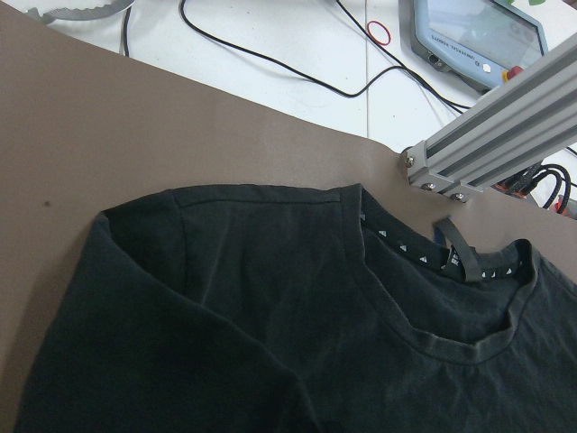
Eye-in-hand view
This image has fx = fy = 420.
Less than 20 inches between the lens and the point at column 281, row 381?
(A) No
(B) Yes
(B) Yes

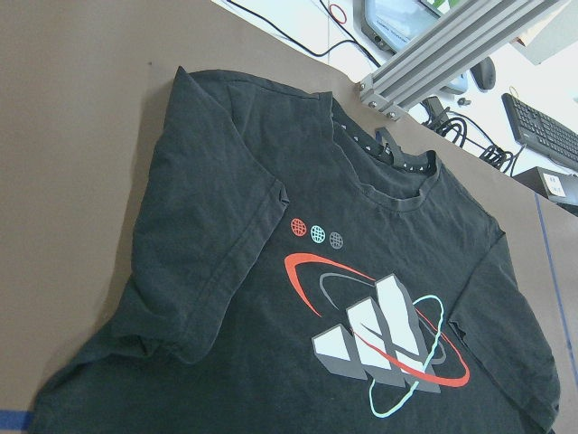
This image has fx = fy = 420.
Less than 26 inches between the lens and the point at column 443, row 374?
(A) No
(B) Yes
(B) Yes

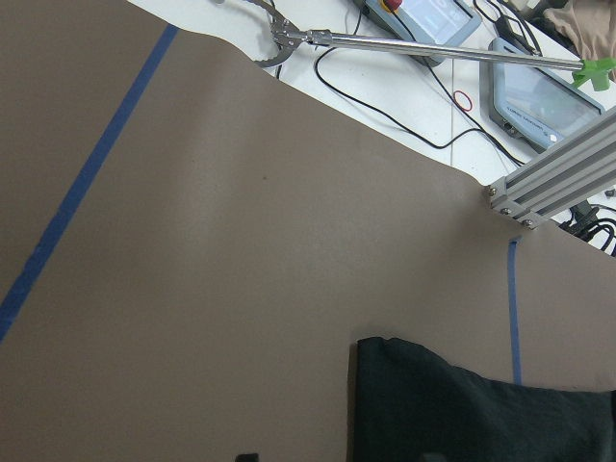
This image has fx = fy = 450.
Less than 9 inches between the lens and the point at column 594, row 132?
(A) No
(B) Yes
(A) No

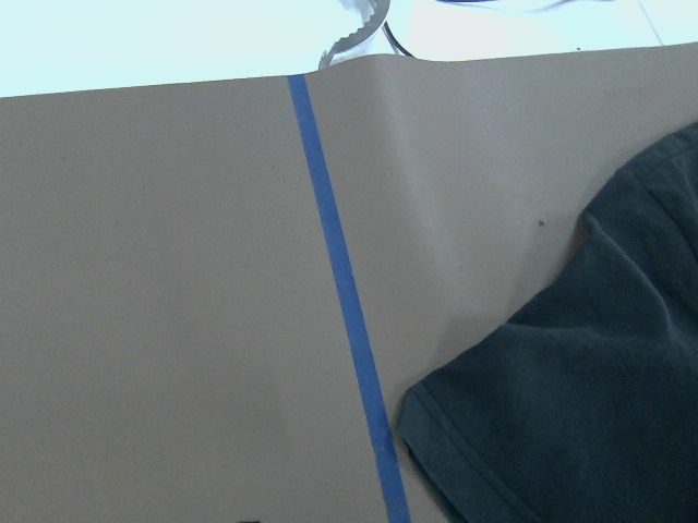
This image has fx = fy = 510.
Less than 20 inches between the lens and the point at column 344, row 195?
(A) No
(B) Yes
(B) Yes

